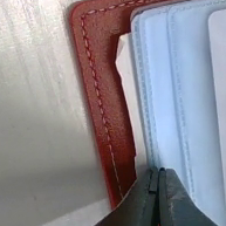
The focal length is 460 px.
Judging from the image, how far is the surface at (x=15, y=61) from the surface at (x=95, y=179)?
About 4.3 centimetres.
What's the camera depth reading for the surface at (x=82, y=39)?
About 13.0 centimetres.
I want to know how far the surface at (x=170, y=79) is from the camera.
About 13.8 centimetres.
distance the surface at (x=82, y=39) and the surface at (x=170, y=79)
About 2.9 centimetres.
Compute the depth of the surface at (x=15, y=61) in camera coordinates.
About 12.5 centimetres.
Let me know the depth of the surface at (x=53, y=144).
About 13.4 centimetres.
